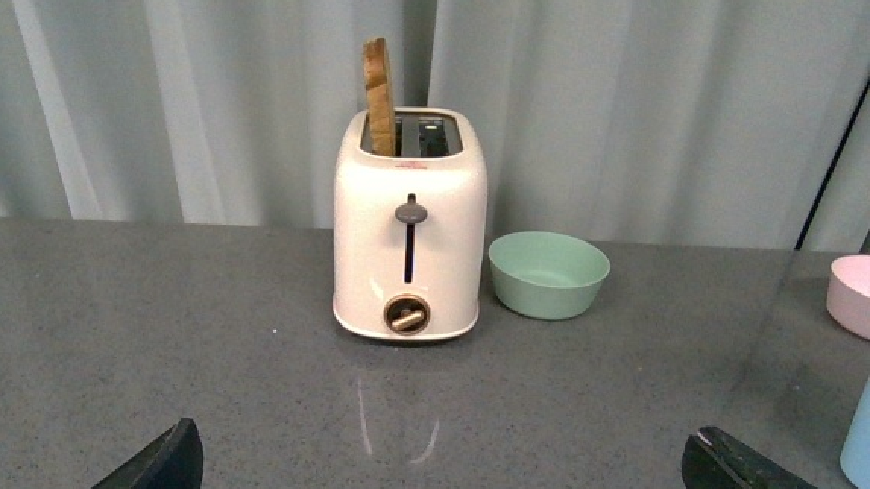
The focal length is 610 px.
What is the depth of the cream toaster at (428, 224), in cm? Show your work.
True size ≈ 12.2 cm
Edges: (334, 223), (484, 225)
Size in pixels = √((484 - 334)² + (225 - 223)²) = 150 px
Distance from the camera = focal length · true size / size in pixels = 610 · 12.2 / 150 = 49.6 cm
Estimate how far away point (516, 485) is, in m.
0.413
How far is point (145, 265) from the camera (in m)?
0.687
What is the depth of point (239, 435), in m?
0.451
